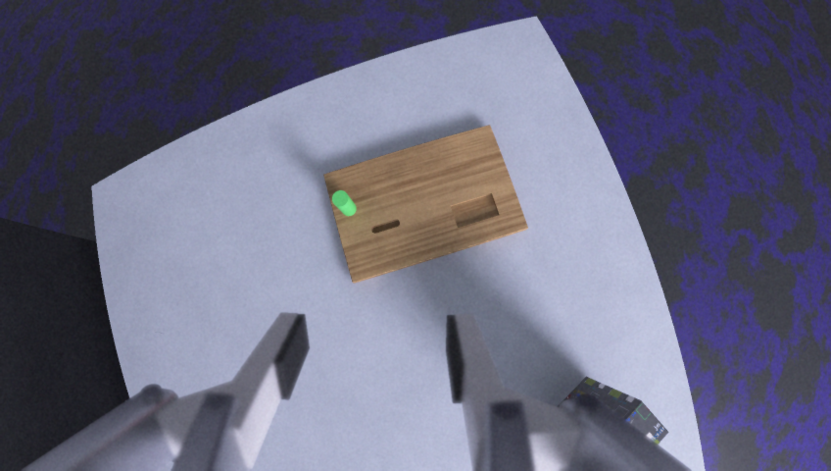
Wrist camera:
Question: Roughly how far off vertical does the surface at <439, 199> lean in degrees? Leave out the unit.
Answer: 90

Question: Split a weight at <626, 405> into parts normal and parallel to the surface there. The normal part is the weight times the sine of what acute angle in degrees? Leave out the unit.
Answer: 0

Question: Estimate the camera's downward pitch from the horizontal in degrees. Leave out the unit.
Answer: 80

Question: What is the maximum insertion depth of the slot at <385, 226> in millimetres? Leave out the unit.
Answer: 6

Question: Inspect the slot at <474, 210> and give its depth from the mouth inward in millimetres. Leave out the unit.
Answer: 5

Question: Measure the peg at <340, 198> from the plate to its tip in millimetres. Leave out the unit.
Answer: 35

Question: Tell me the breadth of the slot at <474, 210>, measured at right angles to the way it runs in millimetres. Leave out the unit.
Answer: 20

